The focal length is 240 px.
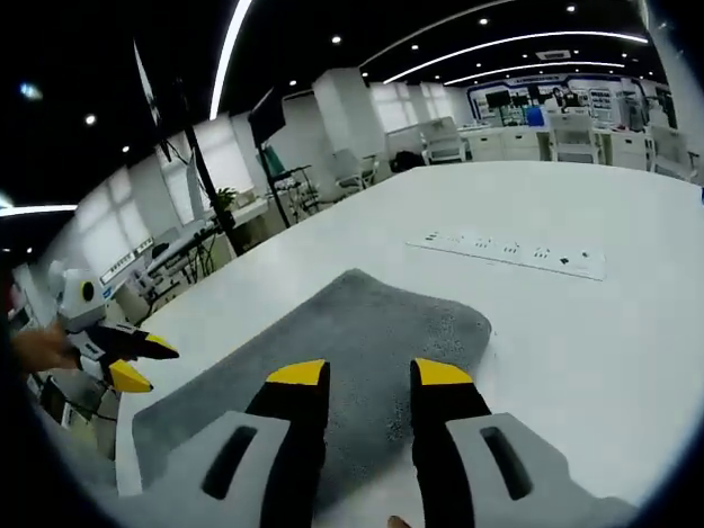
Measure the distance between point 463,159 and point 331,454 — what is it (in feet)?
9.13

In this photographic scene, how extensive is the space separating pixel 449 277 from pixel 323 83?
4.83m

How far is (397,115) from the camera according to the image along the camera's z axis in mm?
4871

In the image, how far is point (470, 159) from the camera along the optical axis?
2264 mm

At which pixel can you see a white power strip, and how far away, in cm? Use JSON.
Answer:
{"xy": [508, 251], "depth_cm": 24.8}

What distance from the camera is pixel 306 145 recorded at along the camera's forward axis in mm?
4540

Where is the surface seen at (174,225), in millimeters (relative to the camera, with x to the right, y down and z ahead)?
(-3334, -679, 3510)

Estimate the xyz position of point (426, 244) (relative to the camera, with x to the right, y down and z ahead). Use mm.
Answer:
(109, -28, 339)

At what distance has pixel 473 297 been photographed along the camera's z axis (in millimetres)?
212

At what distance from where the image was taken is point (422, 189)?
61.5 centimetres

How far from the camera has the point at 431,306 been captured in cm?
18.7

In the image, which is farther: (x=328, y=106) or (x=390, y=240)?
(x=328, y=106)

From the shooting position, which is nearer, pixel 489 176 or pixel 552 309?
pixel 552 309

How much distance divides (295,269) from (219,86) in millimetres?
3538

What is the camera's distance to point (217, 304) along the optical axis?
0.41 metres

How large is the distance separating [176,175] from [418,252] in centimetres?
482.9

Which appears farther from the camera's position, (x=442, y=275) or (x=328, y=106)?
(x=328, y=106)

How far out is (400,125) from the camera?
16.192 feet
